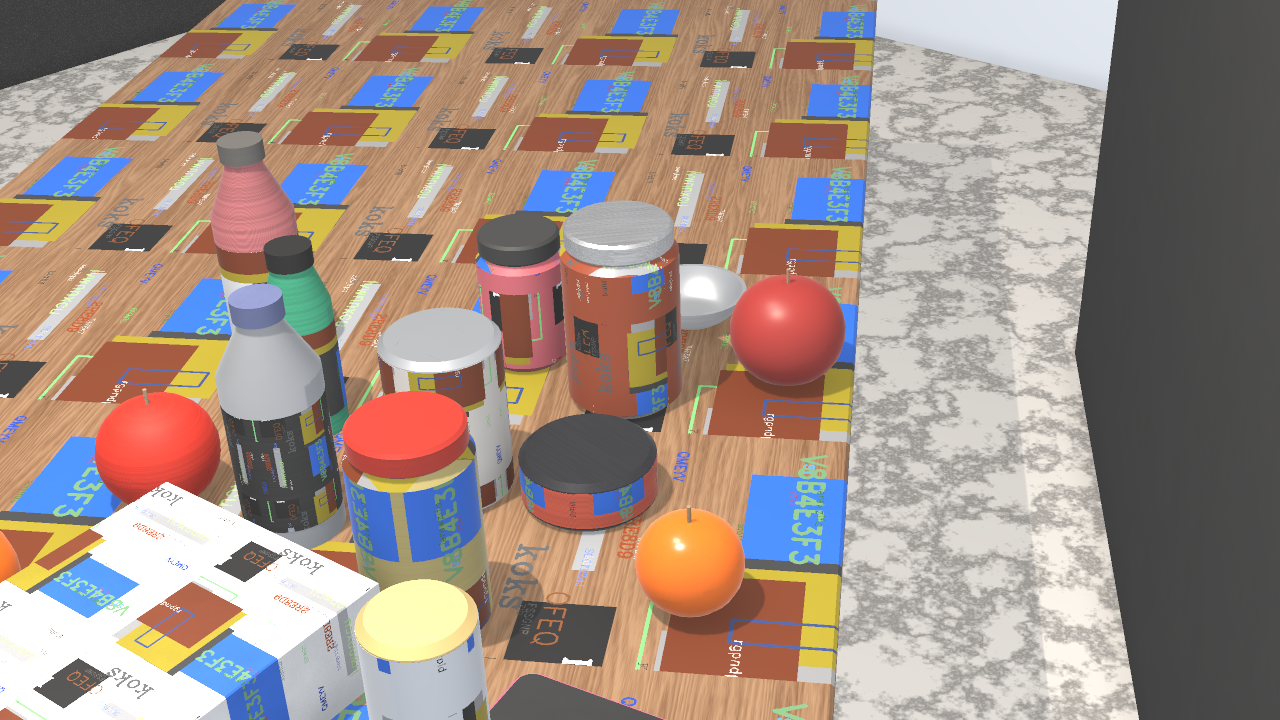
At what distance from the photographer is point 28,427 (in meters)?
1.061

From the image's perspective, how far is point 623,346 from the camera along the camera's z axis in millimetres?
1008

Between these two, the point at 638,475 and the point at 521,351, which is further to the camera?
the point at 521,351

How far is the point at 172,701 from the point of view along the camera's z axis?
734 mm

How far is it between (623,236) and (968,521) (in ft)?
3.511

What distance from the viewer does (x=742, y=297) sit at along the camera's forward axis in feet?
3.472

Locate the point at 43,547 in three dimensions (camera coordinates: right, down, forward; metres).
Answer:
(-0.360, 0.113, 0.943)

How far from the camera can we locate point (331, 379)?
3.350ft

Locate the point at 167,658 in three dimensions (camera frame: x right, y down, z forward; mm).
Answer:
(-230, 145, 761)

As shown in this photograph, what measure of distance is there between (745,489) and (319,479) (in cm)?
25.9

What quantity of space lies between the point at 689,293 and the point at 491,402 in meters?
0.292

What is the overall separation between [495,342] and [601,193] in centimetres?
45.9

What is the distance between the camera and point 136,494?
0.940 metres

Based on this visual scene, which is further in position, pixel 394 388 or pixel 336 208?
pixel 336 208

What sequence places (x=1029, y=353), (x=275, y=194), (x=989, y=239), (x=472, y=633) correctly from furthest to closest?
(x=989, y=239) → (x=1029, y=353) → (x=275, y=194) → (x=472, y=633)

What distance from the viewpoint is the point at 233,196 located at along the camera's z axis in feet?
3.400

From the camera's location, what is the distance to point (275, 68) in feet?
5.453

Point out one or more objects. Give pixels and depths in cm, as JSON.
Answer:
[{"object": "can", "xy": [588, 472], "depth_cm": 93.0}]
